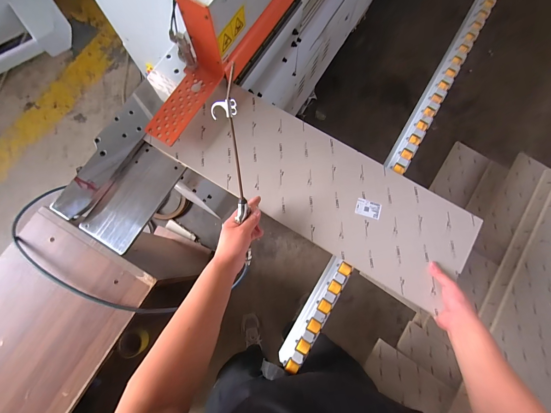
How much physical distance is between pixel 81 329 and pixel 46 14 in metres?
0.629

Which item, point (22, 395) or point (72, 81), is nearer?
point (22, 395)

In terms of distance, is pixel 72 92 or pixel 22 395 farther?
pixel 72 92

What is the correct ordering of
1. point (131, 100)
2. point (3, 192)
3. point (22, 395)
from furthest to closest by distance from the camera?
1. point (3, 192)
2. point (131, 100)
3. point (22, 395)

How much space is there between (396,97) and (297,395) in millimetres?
2054

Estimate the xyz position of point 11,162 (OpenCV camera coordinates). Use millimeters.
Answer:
(-1598, -269, 1600)

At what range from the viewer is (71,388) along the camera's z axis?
0.575 meters

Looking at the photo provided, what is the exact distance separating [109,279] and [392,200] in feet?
2.311

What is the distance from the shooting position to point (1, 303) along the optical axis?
610 mm

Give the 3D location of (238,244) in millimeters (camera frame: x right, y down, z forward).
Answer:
(-73, 75, 522)

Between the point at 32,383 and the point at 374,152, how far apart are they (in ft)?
4.985

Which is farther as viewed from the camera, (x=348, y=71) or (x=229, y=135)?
(x=348, y=71)

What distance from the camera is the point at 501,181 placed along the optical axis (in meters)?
1.130

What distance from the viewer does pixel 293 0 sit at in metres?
0.781

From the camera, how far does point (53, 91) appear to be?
1.690m

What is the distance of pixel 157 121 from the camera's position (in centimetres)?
63.5

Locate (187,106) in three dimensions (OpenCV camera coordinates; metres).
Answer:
(-0.213, -0.241, 0.640)

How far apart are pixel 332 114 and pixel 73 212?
4.756 feet

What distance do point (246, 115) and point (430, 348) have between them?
1030mm

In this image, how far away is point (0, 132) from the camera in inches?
63.90

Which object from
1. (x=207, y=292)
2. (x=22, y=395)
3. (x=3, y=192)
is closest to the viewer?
(x=207, y=292)

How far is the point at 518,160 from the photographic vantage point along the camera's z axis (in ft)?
3.674

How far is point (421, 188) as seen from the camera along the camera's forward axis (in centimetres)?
65.1
